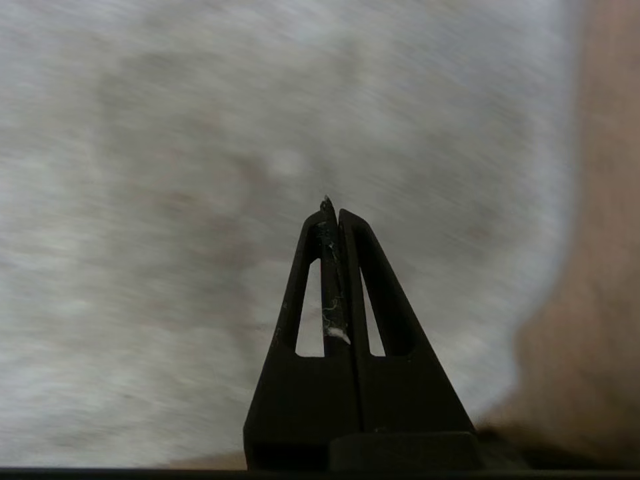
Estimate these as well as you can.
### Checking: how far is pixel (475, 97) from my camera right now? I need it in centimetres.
26.5

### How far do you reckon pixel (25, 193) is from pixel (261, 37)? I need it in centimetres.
16.6

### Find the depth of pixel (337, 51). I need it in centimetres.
23.9

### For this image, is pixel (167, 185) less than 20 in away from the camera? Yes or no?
Yes.

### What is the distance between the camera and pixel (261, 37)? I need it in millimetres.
227

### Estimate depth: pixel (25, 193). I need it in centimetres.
24.5

